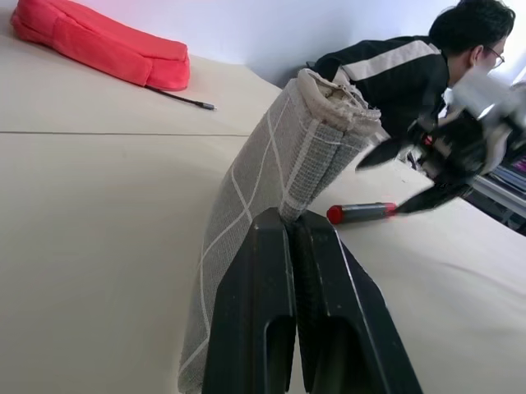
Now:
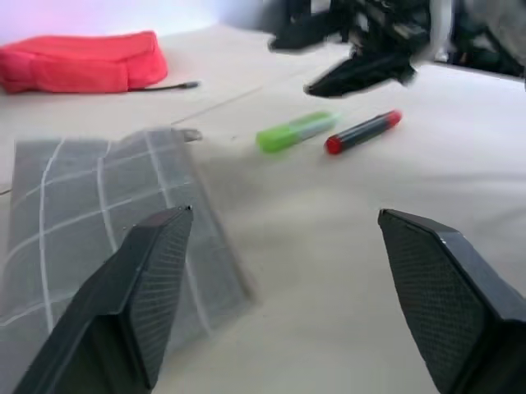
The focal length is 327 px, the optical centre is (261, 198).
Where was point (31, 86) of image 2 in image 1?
[46, 41]
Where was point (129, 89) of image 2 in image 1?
[146, 85]
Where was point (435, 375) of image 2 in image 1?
on the gripper
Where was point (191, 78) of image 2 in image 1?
[207, 100]
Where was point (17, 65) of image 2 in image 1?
[41, 16]
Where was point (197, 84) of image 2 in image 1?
[213, 108]
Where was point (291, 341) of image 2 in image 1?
out of view
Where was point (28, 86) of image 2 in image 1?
[42, 40]
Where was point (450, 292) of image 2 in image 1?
on the gripper
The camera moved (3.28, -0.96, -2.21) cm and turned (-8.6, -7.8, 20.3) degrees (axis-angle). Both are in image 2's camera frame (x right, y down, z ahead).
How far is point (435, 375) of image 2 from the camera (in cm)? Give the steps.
In image 1: it moves with the camera, so can't triangulate
Estimated depth ~ 7.2 cm
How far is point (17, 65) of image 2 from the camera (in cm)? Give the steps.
In image 1: (41, 16)
Lens distortion: small
Without the rotation = (41, 16) rotated by (8.6, 7.8, -20.3) degrees = (31, 50)
Parallax in y = 50 - 65 = -15 px
Pixels from centre = 50 - 198 = -148 px
Depth = (focal length * move down - pixels from centre * move ahead) / parallax = (327 * (-0.96) - (-148) * (-2.21)) / (-15) = (-313.92 - 327.08) / (-15) = -641 / (-15) = 42.7 cm
